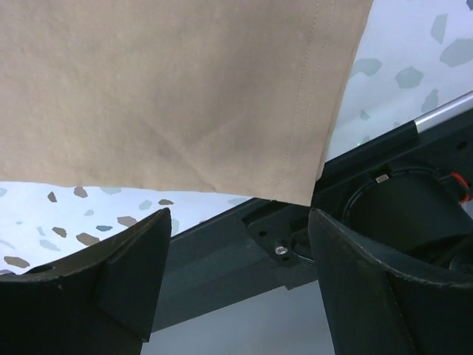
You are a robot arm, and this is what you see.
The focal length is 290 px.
The axial distance from the jaws to the tan cloth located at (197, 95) is 5.5 centimeters.
Compared with the fingertips, the tan cloth sits off to the side by 2.3 centimeters left.
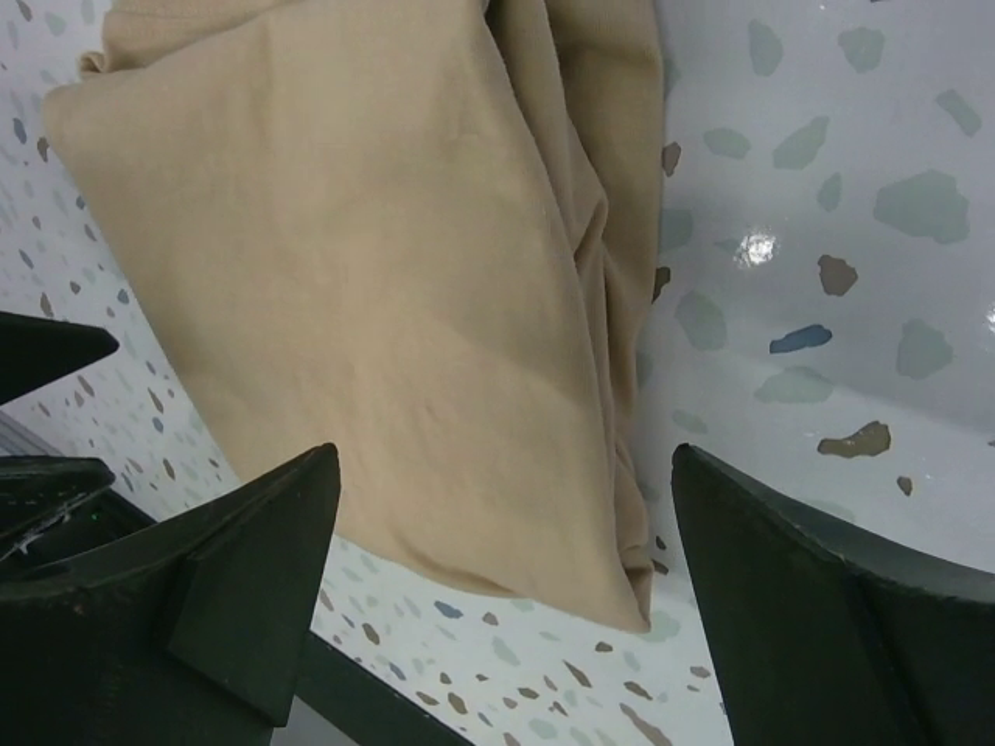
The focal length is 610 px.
The axial distance from the jaws to the tan cloth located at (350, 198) is 7.6 centimeters.
Compared with the fingertips, the tan cloth sits off to the side by 4.6 centimeters left.
